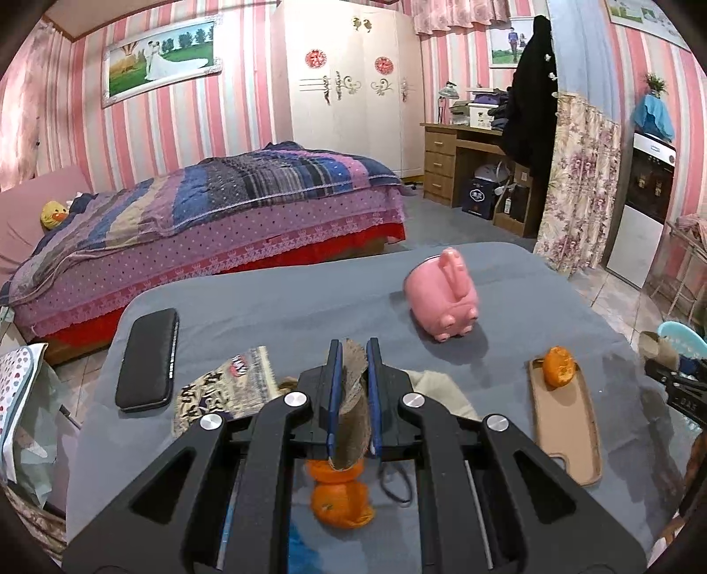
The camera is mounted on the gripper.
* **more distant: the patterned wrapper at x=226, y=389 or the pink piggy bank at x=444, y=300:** the pink piggy bank
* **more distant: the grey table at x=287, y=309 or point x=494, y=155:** point x=494, y=155
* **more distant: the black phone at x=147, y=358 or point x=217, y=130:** point x=217, y=130
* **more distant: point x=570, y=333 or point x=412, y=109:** point x=412, y=109
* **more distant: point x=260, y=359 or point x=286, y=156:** point x=286, y=156
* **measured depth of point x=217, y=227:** 925 mm
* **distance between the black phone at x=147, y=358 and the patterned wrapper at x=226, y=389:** 142 mm
